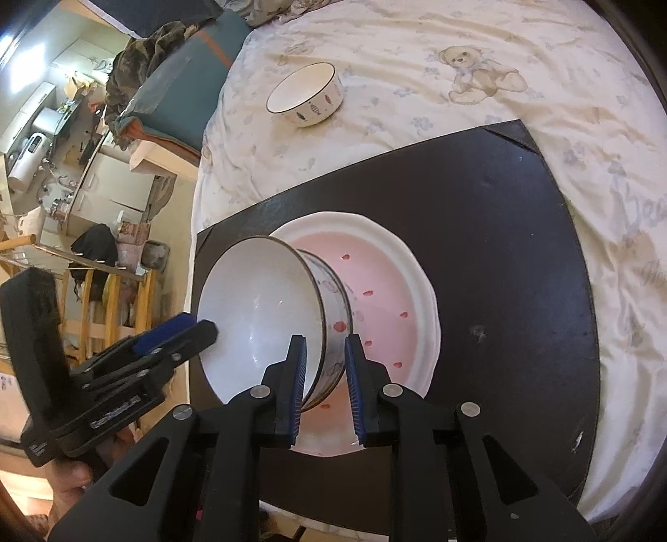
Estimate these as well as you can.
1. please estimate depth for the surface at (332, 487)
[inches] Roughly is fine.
7
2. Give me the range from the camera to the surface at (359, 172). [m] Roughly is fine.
0.26
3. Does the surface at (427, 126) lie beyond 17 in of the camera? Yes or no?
no
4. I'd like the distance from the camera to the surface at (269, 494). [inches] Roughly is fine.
9
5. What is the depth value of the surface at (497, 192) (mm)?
177
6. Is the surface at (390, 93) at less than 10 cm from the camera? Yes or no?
no
